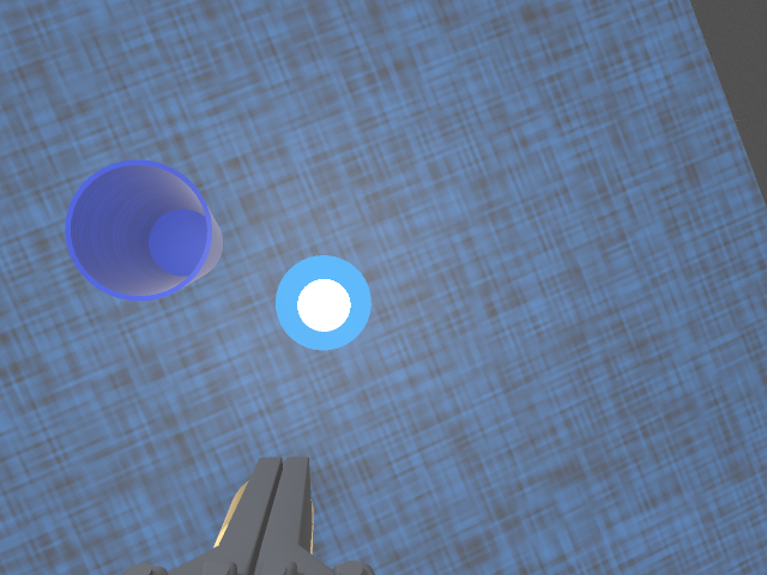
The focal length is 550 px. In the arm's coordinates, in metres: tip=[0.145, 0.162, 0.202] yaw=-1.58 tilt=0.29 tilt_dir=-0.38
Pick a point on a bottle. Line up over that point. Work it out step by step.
Bottle: at (322, 302)
Spot straight below the gripper: (309, 354)
Offset right in the image ≈ 0.011 m
Offset up in the image ≈ 0.046 m
Image right, in the arm's axes = (cos(yaw), sin(yaw)) = (cos(-1.58), sin(-1.58)) = (-0.009, -1.000)
Image up, in the arm's axes = (-sin(yaw), cos(yaw)) = (1.000, -0.009)
Move = offset right × image right + offset up × image up = 0.011 × (-0.009, -1.000) + 0.046 × (1.000, -0.009) = (0.046, -0.011) m
New position = tip + move = (0.145, 0.162) + (0.046, -0.011) = (0.191, 0.151) m
Distance to move = √(0.046² + (-0.011)²) = 0.047 m
Lined up before the move (within 0.02 m)? 0.047 ≥ 0.02, so no
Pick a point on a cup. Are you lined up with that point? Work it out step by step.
Cup: at (142, 231)
Spot straight below the gripper: (309, 354)
Offset right in the image ≈ -0.122 m
Offset up in the image ≈ 0.097 m
Image right, in the arm's axes = (cos(yaw), sin(yaw)) = (cos(-1.58), sin(-1.58)) = (-0.009, -1.000)
Image up, in the arm's axes = (-sin(yaw), cos(yaw)) = (1.000, -0.009)
Move = offset right × image right + offset up × image up = -0.122 × (-0.009, -1.000) + 0.097 × (1.000, -0.009) = (0.098, 0.121) m
New position = tip + move = (0.145, 0.162) + (0.098, 0.121) = (0.243, 0.283) m
Distance to move = √(0.098² + 0.121²) = 0.156 m
Lined up (within 0.02 m)? 0.156 ≥ 0.02, so no
